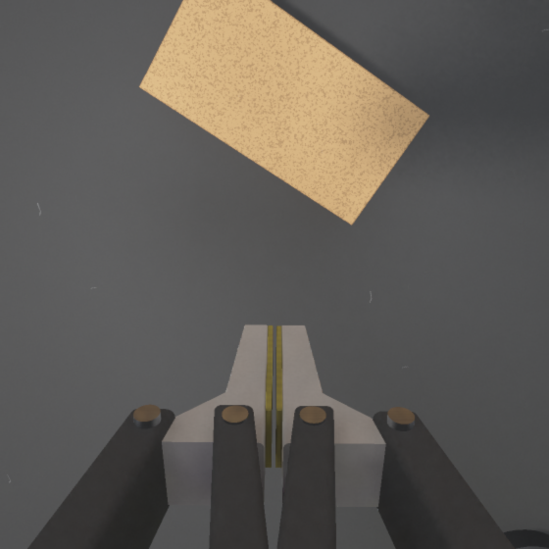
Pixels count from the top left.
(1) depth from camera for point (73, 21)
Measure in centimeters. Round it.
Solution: 29 cm or so.
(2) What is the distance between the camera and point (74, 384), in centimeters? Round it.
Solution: Depth: 37 cm.
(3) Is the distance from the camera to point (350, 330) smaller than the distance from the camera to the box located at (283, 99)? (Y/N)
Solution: N
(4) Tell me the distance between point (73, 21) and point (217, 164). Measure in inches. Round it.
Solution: It comes to 5 in.
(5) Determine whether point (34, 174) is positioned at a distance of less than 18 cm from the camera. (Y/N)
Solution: N
